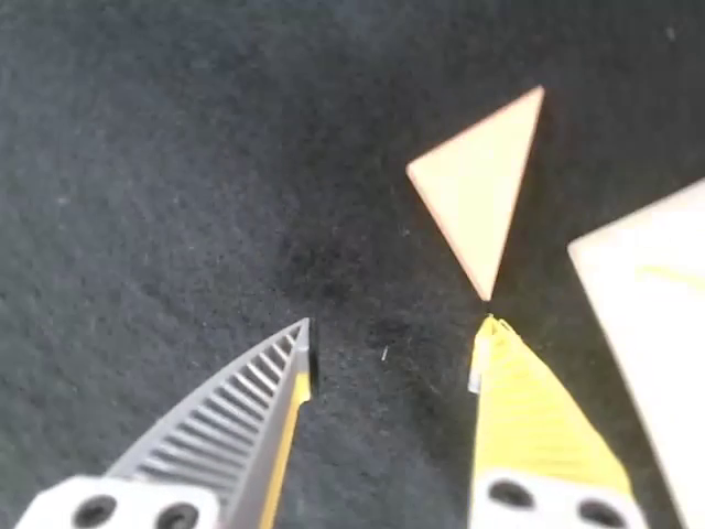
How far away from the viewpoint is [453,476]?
16.0 centimetres

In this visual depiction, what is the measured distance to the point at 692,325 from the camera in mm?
133

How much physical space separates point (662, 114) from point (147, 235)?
145 millimetres

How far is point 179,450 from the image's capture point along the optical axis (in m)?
0.086

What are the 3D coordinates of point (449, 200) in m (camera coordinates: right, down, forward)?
(0.027, -0.018, 0.136)

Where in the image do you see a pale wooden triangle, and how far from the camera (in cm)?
(479, 182), 13.3 cm

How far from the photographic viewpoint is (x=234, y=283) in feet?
0.504

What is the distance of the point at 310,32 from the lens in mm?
130

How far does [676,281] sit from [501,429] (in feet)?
0.241

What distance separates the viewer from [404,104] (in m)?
0.131

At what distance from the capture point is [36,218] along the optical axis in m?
0.160

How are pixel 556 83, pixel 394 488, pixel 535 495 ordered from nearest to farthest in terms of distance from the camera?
pixel 535 495, pixel 556 83, pixel 394 488

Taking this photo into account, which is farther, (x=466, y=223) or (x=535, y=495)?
(x=466, y=223)

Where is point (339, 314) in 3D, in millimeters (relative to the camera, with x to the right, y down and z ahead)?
(-4, 15, 151)

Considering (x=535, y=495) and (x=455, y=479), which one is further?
(x=455, y=479)

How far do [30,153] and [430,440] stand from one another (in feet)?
0.502

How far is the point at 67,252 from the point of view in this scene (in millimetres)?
161

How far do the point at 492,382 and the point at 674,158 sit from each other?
0.074m
